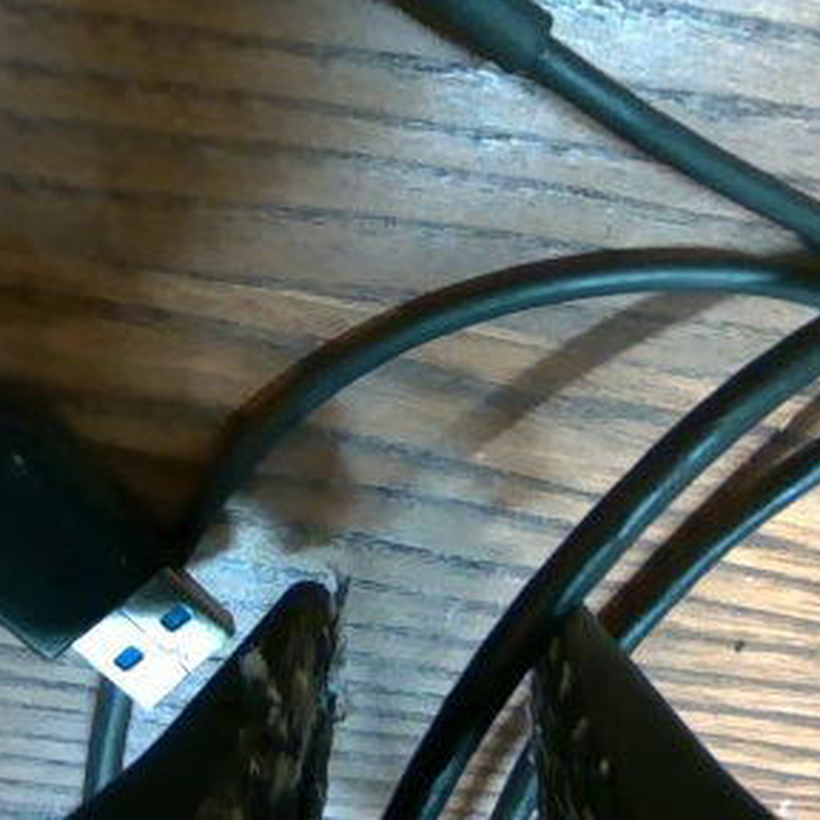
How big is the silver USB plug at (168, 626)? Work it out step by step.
True size ~ 1.3 cm
Opposite edges: (110, 677), (207, 593)
Size in pixels = sqrt((207 - 110)**2 + (677 - 593)**2) = 128 px
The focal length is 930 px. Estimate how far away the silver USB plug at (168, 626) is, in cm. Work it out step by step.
Depth = focal length * true size / size in pixels = 930 * 1.3 / 128 = 9.4 cm
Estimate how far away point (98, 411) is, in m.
0.096
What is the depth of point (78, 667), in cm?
10.7
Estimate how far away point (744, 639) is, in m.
0.122
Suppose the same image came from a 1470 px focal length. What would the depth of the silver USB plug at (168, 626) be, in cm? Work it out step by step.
Depth = focal length * true size / size in pixels = 1470 * 1.3 / 128 = 14.9 cm
